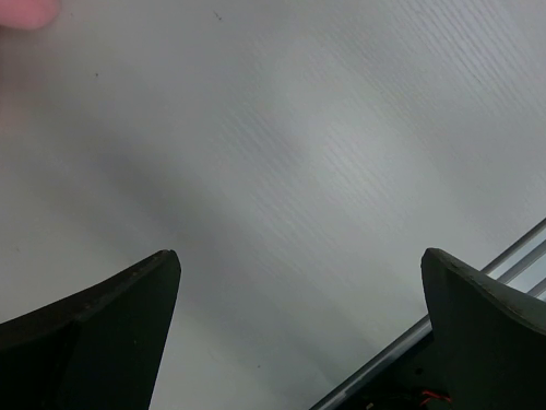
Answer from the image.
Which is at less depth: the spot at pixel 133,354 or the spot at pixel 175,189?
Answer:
The spot at pixel 133,354.
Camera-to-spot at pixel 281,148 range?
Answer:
Approximately 295 mm.
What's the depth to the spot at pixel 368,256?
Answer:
Approximately 325 mm.
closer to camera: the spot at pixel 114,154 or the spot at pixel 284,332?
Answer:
The spot at pixel 114,154.
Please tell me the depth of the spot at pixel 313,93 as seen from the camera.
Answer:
Approximately 285 mm.
